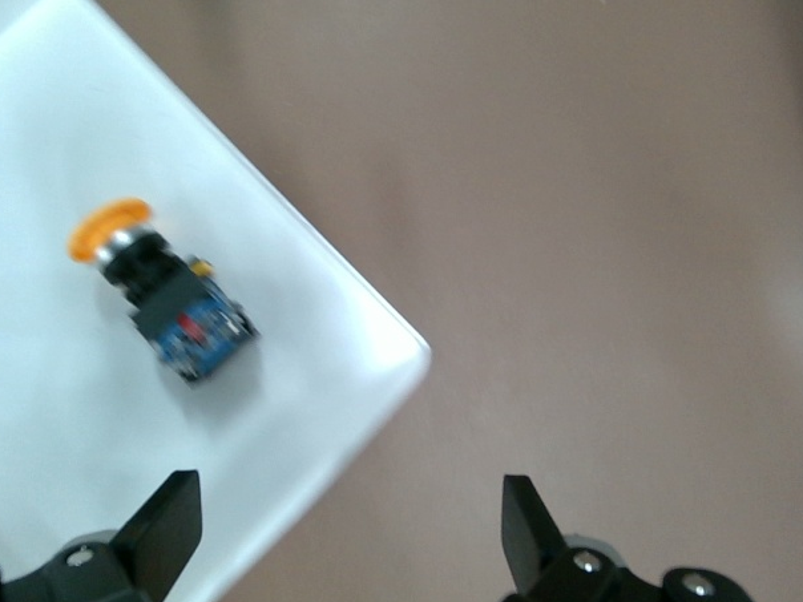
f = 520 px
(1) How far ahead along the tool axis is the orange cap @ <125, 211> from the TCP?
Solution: 82 mm
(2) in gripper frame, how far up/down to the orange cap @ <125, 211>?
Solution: up 91 mm
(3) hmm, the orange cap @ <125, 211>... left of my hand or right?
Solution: left
